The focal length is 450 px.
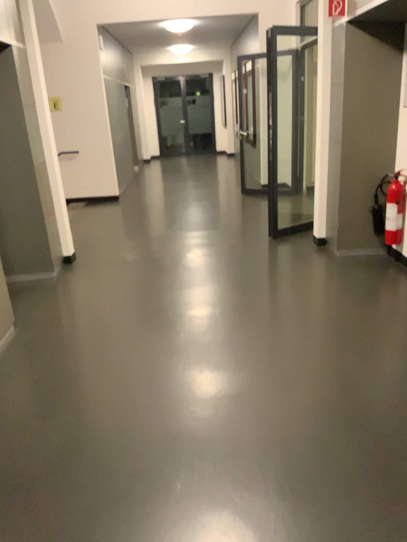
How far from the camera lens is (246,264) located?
171 inches

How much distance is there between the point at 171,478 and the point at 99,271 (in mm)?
2788

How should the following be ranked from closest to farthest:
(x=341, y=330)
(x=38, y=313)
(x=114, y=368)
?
(x=114, y=368) < (x=341, y=330) < (x=38, y=313)

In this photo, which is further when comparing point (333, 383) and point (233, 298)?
point (233, 298)

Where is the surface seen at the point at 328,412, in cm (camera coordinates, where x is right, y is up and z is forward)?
(63, -74, 226)

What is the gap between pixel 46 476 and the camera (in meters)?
2.00

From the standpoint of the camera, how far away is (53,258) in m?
4.42

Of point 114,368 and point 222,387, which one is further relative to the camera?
point 114,368

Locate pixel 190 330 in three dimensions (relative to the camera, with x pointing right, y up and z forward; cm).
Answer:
(-8, -46, 318)

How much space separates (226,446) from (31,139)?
330 centimetres

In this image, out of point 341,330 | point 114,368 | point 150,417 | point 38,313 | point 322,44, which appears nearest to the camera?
point 150,417

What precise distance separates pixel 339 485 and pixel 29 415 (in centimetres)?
158

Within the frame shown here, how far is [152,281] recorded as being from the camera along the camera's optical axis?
4098 mm

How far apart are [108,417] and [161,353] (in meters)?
0.64

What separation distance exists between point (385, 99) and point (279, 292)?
197 centimetres

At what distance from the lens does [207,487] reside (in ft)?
6.16

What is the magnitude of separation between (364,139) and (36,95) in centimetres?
304

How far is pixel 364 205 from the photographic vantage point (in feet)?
14.3

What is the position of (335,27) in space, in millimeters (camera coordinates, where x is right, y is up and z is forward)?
(1118, 2010, 3840)

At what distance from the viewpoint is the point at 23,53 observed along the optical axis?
4012 mm

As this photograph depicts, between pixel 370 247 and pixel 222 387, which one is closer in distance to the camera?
pixel 222 387

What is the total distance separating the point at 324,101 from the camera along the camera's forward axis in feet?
13.8

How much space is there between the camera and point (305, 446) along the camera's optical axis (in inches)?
81.1
